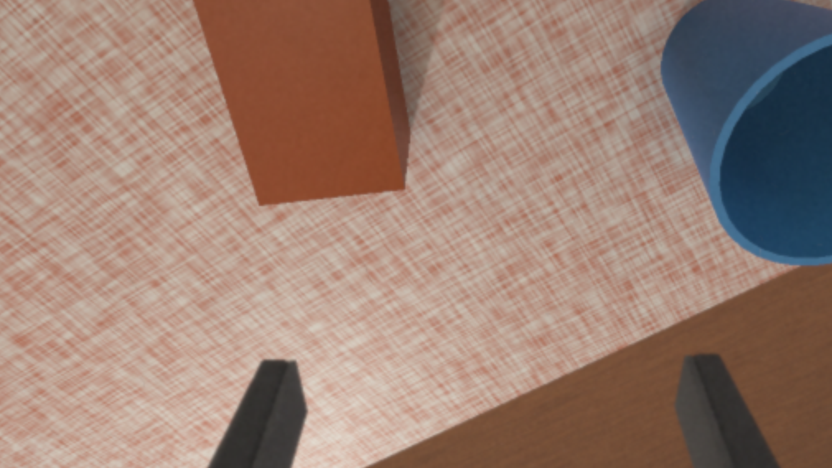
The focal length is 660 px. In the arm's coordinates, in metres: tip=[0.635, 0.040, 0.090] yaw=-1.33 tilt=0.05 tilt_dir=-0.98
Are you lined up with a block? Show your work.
Block: pixel (307, 70)
Spot straight below the gripper: (464, 58)
Error right in the image ~ -0.051 m
Error up in the image ~ 0.014 m
Image right, in the arm's axes = (cos(yaw), sin(yaw)) = (cos(-1.33), sin(-1.33)) = (0.238, -0.971)
Image up, in the arm's axes = (-sin(yaw), cos(yaw)) = (0.971, 0.238)
Move = error right * image right + error up * image up = -0.051 * (0.238, -0.971) + 0.014 * (0.971, 0.238) = (0.001, 0.053) m
Target = tip + move = (0.635, 0.040) + (0.001, 0.053) = (0.636, 0.093) m
Length of the move = sqrt(0.001**2 + 0.053**2) = 0.053 m
Lined up (within 0.02 m)? 0.053 >= 0.02, so no
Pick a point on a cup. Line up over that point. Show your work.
Cup: pixel (816, 122)
Spot straight below the gripper: (464, 58)
Error right in the image ~ 0.133 m
Error up in the image ~ -0.017 m
Image right, in the arm's axes = (cos(yaw), sin(yaw)) = (cos(-1.33), sin(-1.33)) = (0.238, -0.971)
Image up, in the arm's axes = (-sin(yaw), cos(yaw)) = (0.971, 0.238)
Move = error right * image right + error up * image up = 0.133 * (0.238, -0.971) + (-0.017) * (0.971, 0.238) = (0.015, -0.133) m
Target = tip + move = (0.635, 0.040) + (0.015, -0.133) = (0.650, -0.093) m
Length of the move = sqrt(0.015**2 + (-0.133)**2) = 0.134 m
Lined up to begin with (within 0.02 m)? 0.134 >= 0.02, so no
